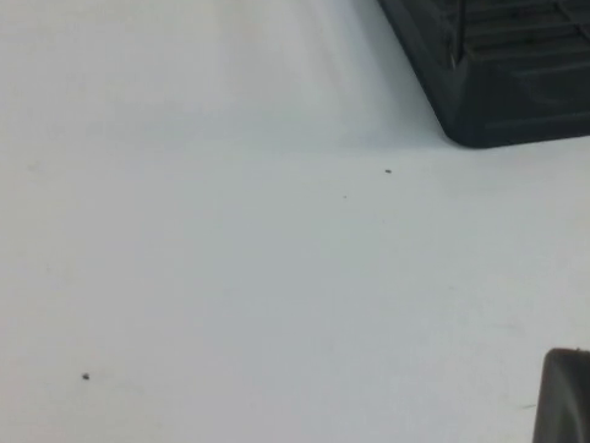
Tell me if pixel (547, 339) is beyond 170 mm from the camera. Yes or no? yes
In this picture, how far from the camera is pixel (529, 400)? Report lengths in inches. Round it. 11 in
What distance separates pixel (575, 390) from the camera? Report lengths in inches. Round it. 4 in
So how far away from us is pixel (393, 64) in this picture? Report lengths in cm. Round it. 47 cm
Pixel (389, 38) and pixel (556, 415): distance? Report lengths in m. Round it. 0.42 m
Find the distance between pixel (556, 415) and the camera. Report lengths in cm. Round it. 10 cm
